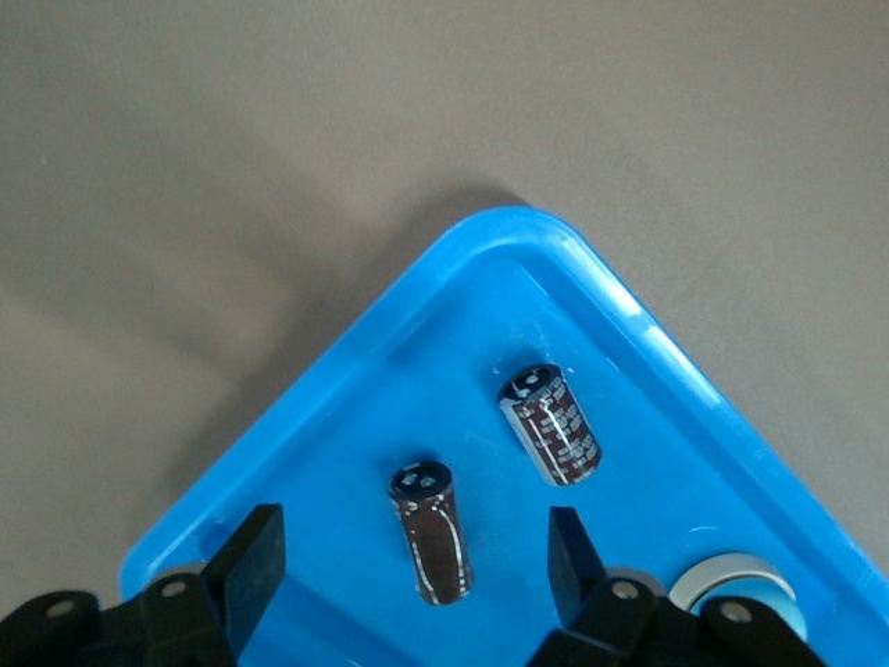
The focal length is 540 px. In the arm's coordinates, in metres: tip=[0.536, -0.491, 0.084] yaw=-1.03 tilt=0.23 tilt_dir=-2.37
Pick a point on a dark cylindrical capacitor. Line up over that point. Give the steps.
Dark cylindrical capacitor: at (421, 489)
Going straight down, the gripper lands at: (416, 415)
Offset right in the image ~ 0.002 m
Offset up in the image ~ -0.028 m
Image right, in the arm's axes = (cos(yaw), sin(yaw)) = (cos(-1.03), sin(-1.03)) = (0.515, -0.857)
Image up, in the arm's axes = (-sin(yaw), cos(yaw)) = (0.857, 0.515)
Move = offset right * image right + offset up * image up = 0.002 * (0.515, -0.857) + (-0.028) * (0.857, 0.515) = (-0.023, -0.016) m
Target = tip + move = (0.536, -0.491) + (-0.023, -0.016) = (0.513, -0.507) m
Distance to move = sqrt((-0.023)**2 + (-0.016)**2) = 0.028 m
Lined up to begin with (within 0.02 m)? 0.028 >= 0.02, so no
